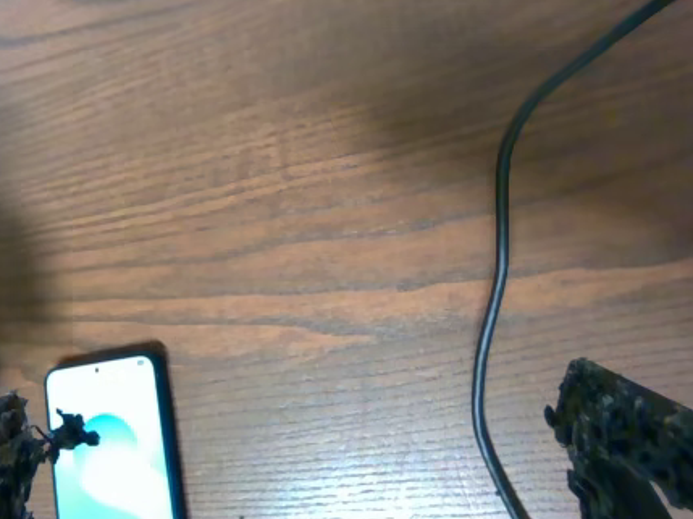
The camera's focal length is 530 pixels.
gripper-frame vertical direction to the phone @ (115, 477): down
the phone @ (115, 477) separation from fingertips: 212 millimetres
